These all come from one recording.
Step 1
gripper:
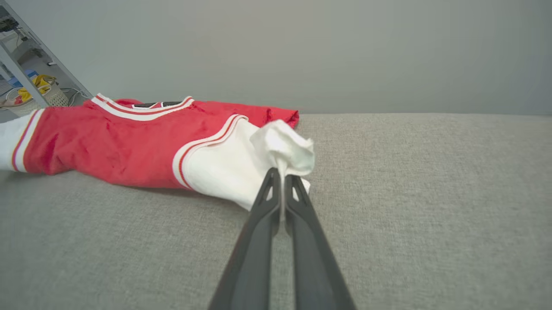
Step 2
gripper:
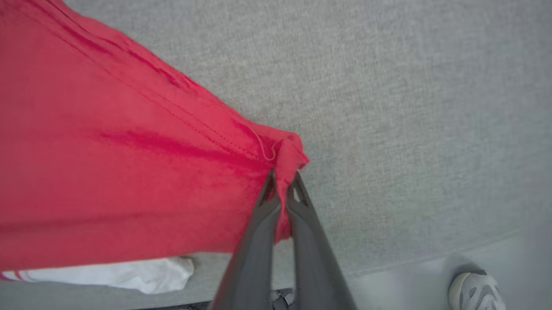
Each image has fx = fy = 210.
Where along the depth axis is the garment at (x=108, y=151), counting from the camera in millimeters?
134 millimetres

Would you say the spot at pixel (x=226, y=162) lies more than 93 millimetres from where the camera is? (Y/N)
Y

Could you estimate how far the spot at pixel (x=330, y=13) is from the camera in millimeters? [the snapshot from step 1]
330 millimetres

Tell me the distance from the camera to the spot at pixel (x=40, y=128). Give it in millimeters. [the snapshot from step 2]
131 millimetres

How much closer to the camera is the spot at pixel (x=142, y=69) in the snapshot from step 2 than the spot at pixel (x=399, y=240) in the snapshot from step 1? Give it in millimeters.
23 millimetres

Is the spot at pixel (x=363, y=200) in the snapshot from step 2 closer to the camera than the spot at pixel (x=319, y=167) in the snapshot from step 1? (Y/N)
Y

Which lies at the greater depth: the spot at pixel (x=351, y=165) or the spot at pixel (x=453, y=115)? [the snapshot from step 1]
the spot at pixel (x=453, y=115)

